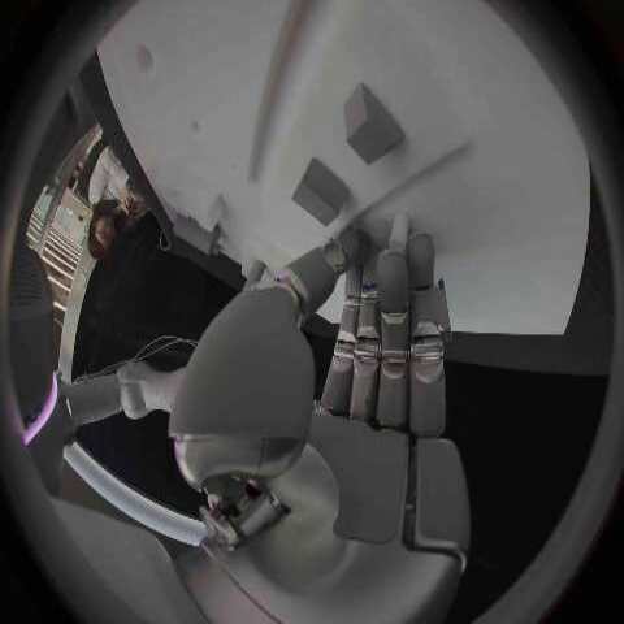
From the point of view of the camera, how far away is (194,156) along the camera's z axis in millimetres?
96

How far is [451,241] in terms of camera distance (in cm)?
8.2

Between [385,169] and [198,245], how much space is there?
0.728 ft

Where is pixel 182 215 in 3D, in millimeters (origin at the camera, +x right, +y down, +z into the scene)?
(-166, -98, 172)

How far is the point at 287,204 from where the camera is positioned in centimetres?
11.2

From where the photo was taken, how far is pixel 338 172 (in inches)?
2.91

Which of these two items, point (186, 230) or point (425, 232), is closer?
point (425, 232)

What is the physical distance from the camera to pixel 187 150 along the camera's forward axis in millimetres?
90

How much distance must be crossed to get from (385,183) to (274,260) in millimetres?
147

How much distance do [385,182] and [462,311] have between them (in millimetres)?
129

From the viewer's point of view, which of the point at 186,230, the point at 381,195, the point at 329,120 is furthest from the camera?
the point at 186,230

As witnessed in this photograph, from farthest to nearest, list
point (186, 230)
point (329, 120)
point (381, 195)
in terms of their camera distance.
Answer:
point (186, 230), point (381, 195), point (329, 120)

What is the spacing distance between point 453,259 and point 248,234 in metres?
0.191

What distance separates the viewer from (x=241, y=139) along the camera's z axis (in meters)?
0.074

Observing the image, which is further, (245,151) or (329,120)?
(245,151)

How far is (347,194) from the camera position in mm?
83

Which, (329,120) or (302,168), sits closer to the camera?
(329,120)

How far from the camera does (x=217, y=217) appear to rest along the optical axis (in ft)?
0.538

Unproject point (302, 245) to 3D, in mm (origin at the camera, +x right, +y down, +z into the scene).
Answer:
(-12, -50, 160)

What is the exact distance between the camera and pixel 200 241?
0.619 ft

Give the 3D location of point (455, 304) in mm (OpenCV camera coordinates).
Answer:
(125, -5, 127)

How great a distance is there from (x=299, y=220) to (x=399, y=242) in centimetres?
7.3
